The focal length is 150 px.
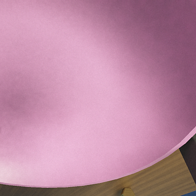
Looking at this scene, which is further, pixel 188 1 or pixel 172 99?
pixel 172 99

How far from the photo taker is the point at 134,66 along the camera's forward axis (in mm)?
72

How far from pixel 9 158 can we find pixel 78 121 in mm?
54

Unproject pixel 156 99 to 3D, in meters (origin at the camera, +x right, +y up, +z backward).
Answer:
(0.029, -0.001, -0.075)

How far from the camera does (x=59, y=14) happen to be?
59 millimetres

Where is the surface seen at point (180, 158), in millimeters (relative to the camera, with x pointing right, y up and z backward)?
(82, -60, -150)

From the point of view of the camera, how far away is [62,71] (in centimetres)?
7.6

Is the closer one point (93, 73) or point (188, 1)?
point (188, 1)

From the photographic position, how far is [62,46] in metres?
0.068

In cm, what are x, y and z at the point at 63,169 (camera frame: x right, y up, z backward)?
(-2.5, -5.2, -10.7)

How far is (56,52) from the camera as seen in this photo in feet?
0.228

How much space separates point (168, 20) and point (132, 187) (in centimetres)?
20.8

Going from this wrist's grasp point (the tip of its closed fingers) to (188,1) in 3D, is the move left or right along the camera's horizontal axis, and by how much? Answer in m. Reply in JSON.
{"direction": "right", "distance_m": 0.034}

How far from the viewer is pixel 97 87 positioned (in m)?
0.084

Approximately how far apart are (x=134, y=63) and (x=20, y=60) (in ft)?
0.177

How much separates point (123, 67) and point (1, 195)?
0.248 metres

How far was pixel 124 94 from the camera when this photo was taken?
0.084 meters

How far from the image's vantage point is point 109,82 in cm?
8.1

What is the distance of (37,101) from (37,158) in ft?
0.150

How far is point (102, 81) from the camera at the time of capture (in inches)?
3.19

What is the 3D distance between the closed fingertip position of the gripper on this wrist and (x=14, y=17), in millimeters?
60

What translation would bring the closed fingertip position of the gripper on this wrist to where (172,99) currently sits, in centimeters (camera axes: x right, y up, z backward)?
(4.4, 1.4, 2.0)
